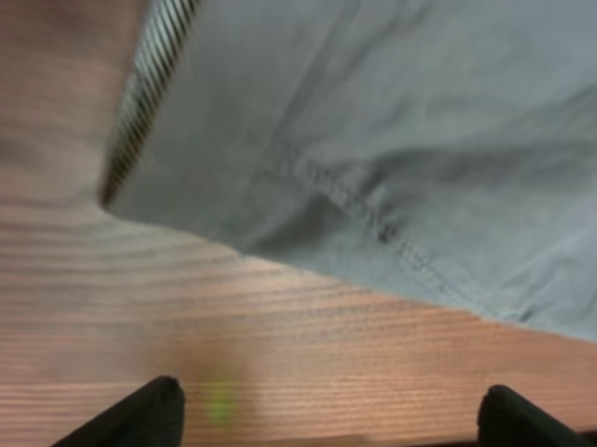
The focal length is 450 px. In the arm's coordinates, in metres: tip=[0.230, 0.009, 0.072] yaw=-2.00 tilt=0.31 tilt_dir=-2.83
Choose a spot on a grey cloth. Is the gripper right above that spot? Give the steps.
Grey cloth: at (490, 153)
Where the gripper would land: (282, 187)
Gap right in the image ≈ 0.081 m
Gap up in the image ≈ 0.006 m
Image right, in the arm's axes = (cos(yaw), sin(yaw)) = (cos(-2.00), sin(-2.00)) = (-0.416, -0.909)
Image up, in the arm's axes = (-sin(yaw), cos(yaw)) = (0.909, -0.416)
Move = gap right · image right + gap up · image up = 0.081 · (-0.416, -0.909) + 0.006 · (0.909, -0.416) = (-0.028, -0.076) m
Goal = tip + move = (0.230, 0.009) + (-0.028, -0.076) = (0.202, -0.067) m
Length of the move = √((-0.028)² + (-0.076)²) = 0.081 m
Lined up (within 0.02 m)? 0.081 ≥ 0.02, so no
